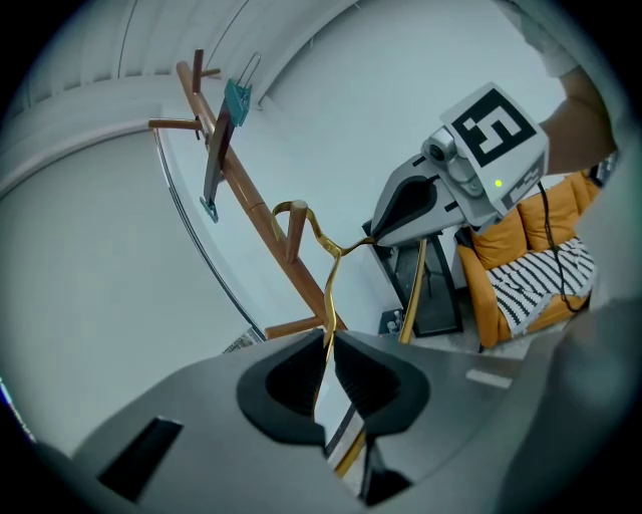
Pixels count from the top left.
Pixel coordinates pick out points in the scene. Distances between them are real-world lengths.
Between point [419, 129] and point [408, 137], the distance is 10.8 cm.
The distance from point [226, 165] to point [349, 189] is 121.3 cm.
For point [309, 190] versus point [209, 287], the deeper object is point [309, 190].
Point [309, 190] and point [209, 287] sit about 108.1 cm from each other.
